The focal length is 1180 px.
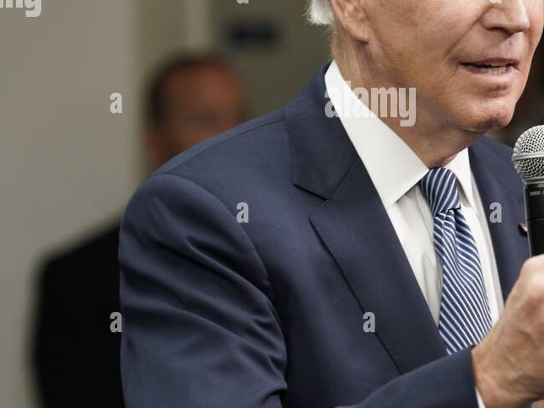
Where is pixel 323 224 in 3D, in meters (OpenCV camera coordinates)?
(0.08, 0.03, 1.84)

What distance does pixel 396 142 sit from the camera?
1.92m

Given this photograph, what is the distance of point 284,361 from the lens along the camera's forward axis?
1.77 meters

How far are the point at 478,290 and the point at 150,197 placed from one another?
54cm

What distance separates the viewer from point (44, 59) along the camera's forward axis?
10.3 ft

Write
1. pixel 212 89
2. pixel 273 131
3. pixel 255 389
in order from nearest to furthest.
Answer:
1. pixel 255 389
2. pixel 273 131
3. pixel 212 89

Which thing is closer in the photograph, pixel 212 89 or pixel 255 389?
pixel 255 389

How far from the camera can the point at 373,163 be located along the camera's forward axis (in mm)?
1920

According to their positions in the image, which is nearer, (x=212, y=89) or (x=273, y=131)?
(x=273, y=131)

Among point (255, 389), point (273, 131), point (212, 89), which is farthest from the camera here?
point (212, 89)

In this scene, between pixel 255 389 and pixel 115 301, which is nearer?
pixel 255 389

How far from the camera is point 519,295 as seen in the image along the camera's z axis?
1.47 meters

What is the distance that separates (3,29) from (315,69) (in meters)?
0.85

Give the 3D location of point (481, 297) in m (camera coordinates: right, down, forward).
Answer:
(0.33, 0.15, 1.86)

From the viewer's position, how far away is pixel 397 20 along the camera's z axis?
193 centimetres

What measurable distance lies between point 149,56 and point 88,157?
330mm

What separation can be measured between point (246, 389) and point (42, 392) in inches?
58.1

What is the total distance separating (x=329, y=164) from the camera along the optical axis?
1.91m

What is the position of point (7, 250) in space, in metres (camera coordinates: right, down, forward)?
(-0.67, 0.12, 3.10)

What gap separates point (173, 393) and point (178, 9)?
58.7 inches

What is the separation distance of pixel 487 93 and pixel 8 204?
164 cm

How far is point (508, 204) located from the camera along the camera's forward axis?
2.02 m

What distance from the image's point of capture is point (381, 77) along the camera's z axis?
77.4 inches
